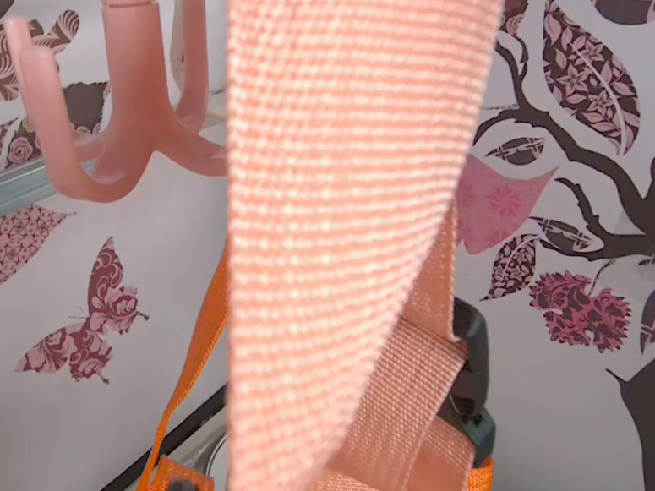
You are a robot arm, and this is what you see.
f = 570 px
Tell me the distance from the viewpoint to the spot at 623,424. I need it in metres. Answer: Maybe 0.683 metres.
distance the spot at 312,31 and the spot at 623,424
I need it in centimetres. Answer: Best guess: 71.1 centimetres.
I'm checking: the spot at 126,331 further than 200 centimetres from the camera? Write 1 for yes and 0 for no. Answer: 0
